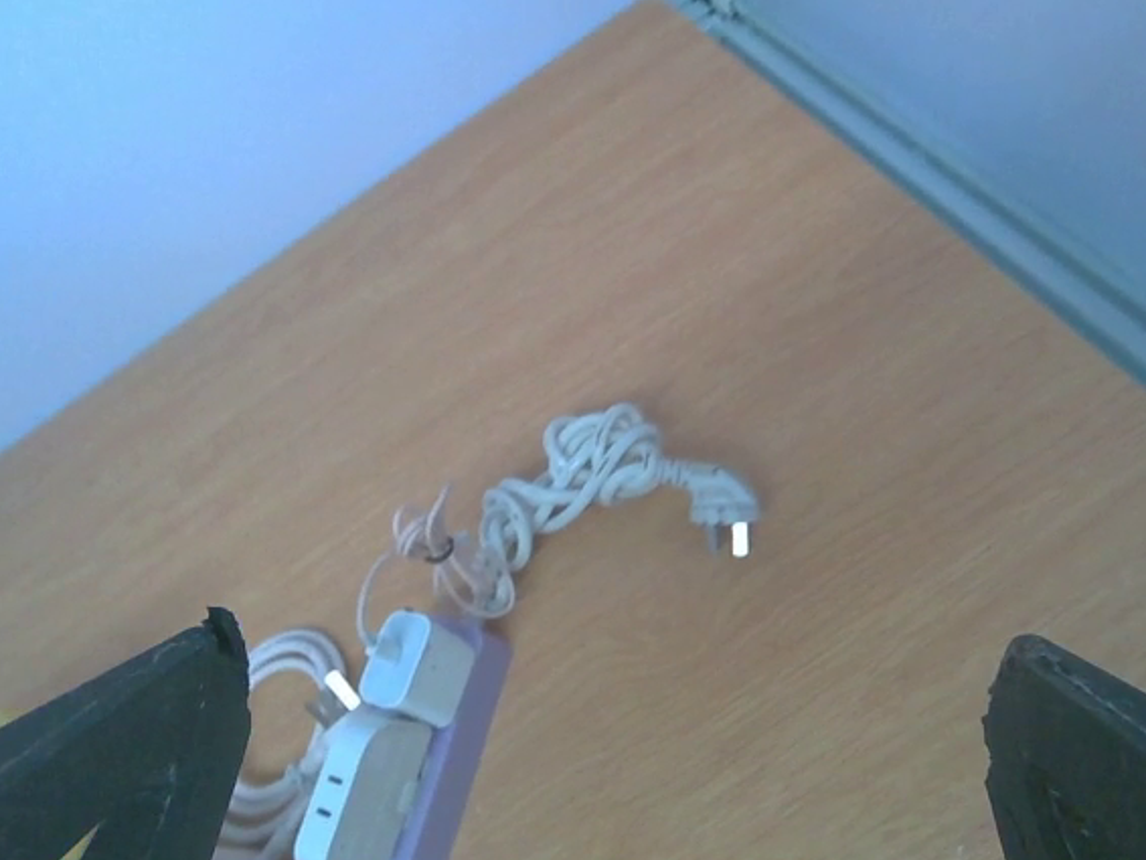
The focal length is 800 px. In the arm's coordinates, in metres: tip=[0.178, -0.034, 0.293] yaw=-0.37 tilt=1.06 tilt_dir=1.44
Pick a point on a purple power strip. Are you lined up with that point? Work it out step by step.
Purple power strip: pixel (424, 846)
Spot straight below the gripper: (890, 831)
Gap right in the picture: about -0.203 m
Gap up in the picture: about -0.006 m
Picture right, in the arm's axes = (cos(yaw), sin(yaw)) = (cos(-0.37), sin(-0.37)) = (0.932, -0.362)
Picture up, in the arm's axes = (-sin(yaw), cos(yaw)) = (0.362, 0.932)
Move = gap right * picture right + gap up * picture up = -0.203 * (0.932, -0.362) + (-0.006) * (0.362, 0.932) = (-0.191, 0.068) m
Target = tip + move = (0.178, -0.034) + (-0.191, 0.068) = (-0.013, 0.034) m
Length of the move = sqrt((-0.191)^2 + 0.068^2) = 0.203 m
Lined up (within 0.02 m)? 0.203 >= 0.02, so no
